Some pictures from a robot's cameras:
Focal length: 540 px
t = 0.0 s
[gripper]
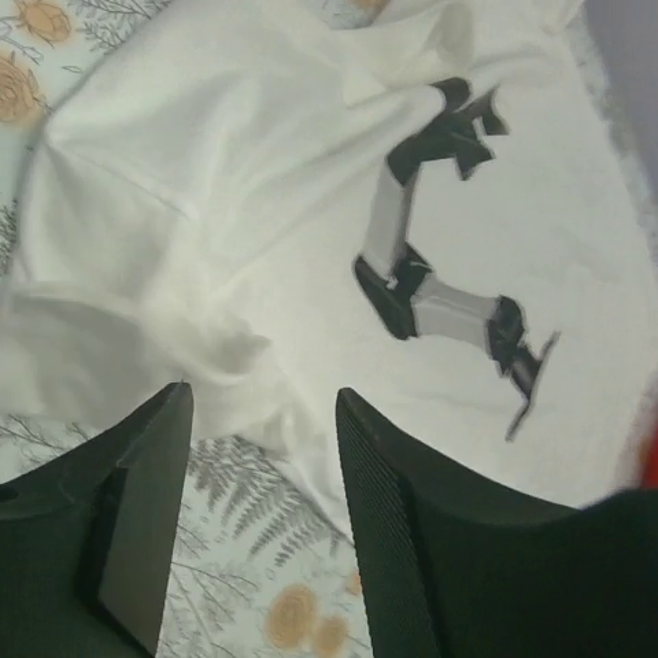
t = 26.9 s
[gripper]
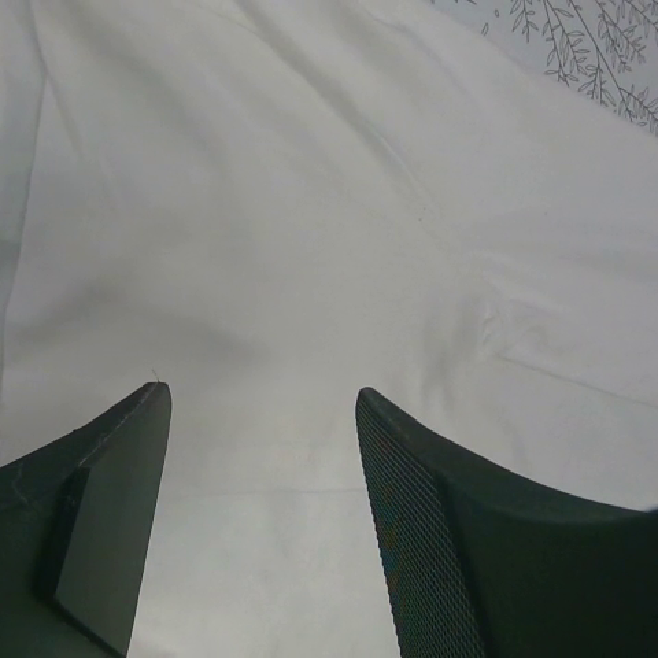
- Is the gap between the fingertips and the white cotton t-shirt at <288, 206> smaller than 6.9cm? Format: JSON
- {"value": false}
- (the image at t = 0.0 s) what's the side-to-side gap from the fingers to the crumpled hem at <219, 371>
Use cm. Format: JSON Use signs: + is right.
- {"right_cm": -2.3}
